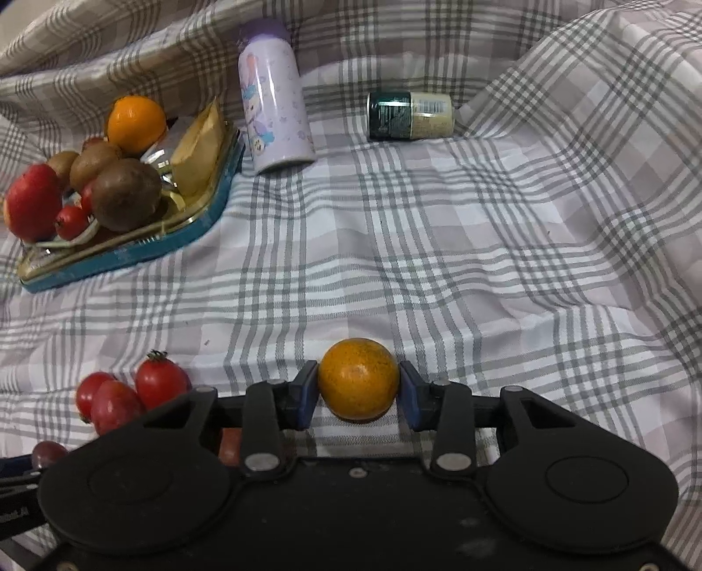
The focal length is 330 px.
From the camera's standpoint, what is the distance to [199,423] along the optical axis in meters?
0.07

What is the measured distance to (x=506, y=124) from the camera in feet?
0.97

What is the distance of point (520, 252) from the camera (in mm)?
227

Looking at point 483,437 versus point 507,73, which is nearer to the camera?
point 483,437

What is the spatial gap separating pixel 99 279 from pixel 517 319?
351mm

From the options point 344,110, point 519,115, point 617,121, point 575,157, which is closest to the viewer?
point 617,121

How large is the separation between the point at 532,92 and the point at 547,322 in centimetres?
23.6

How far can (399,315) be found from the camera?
19.9 centimetres

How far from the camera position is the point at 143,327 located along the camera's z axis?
20.9 centimetres

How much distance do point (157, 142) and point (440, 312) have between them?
331 mm

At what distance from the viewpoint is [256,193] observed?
27.5cm

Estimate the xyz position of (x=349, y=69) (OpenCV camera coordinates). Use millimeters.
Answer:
(-12, -253, 315)

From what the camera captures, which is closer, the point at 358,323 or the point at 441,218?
the point at 358,323

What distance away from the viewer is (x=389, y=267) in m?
0.23

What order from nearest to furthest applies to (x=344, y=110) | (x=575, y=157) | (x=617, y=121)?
(x=617, y=121) < (x=575, y=157) < (x=344, y=110)

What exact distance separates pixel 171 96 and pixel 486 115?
15.69 inches

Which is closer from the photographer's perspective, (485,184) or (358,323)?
(358,323)

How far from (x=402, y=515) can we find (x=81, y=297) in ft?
1.10

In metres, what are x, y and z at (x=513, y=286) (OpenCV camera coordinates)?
(0.105, -0.003, 0.208)

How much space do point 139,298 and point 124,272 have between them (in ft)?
0.15

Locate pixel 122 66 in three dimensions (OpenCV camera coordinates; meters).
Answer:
(-0.276, -0.260, 0.233)

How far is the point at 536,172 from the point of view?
26.9 centimetres

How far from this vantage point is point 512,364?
0.17 m
